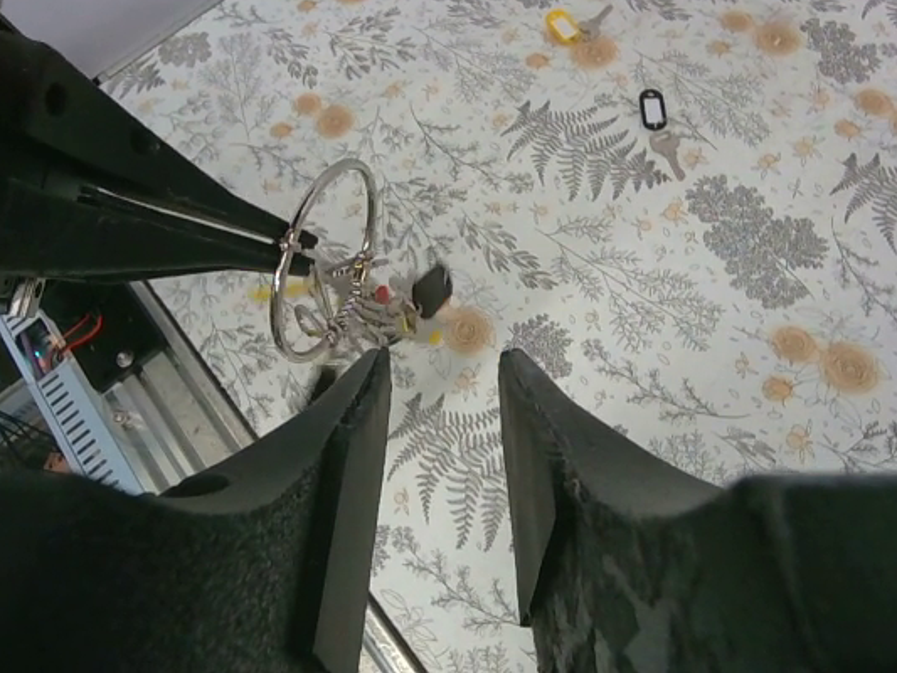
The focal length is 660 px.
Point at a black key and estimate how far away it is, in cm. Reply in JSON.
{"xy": [433, 288], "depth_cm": 54.7}
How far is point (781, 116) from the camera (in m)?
0.586
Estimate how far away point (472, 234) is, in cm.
57.9
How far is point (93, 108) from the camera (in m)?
0.161
